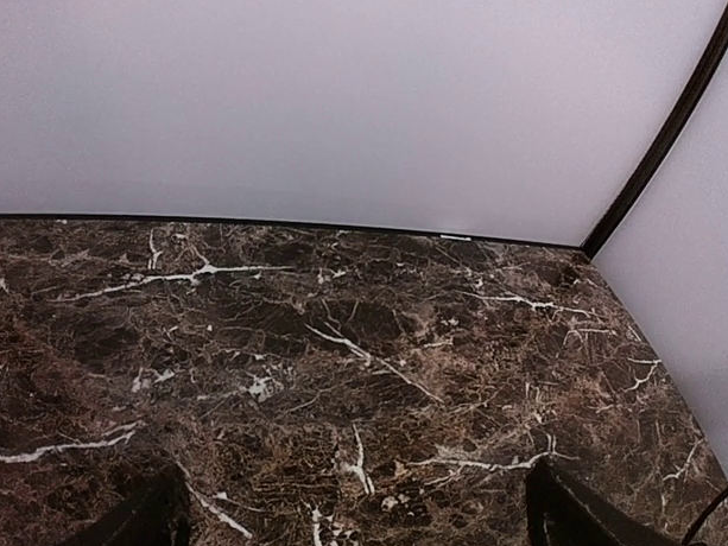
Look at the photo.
[request] Which is the closer of the two, the spot at pixel x=63, y=10 or the spot at pixel x=576, y=370?
[reply] the spot at pixel x=63, y=10
[request] what depth is the spot at pixel x=364, y=150 at
[reply] 53.8 cm
[request] Let me know the depth of the spot at pixel x=489, y=315.
[reply] 54.8 cm
[request] Range to the spot at pixel x=637, y=8?
[reply] 45.2 cm
